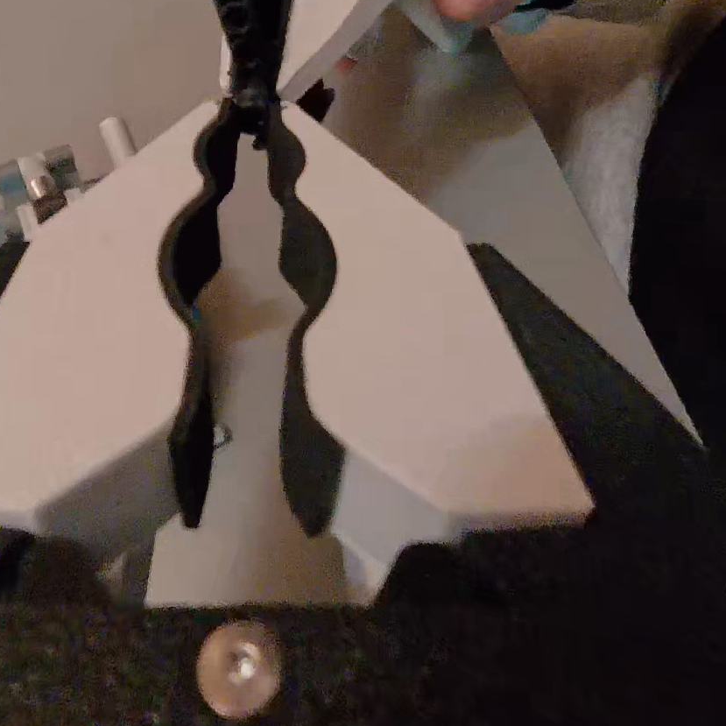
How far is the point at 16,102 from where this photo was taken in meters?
0.249

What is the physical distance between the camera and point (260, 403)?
20.3cm

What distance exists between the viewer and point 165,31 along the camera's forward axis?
264 mm

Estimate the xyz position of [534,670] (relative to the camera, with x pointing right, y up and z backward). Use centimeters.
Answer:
(1.1, -2.0, -6.0)

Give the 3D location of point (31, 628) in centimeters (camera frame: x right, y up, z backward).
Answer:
(-2.5, -1.9, -5.5)

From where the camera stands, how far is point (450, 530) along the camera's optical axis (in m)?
0.071

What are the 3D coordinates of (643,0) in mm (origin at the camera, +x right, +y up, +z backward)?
(527, 687, -1298)

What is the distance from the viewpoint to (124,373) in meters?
0.077

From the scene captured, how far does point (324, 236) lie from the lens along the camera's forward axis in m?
0.097

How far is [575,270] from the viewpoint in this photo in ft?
0.719

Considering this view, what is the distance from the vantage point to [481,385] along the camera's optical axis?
0.270ft

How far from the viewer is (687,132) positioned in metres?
0.257
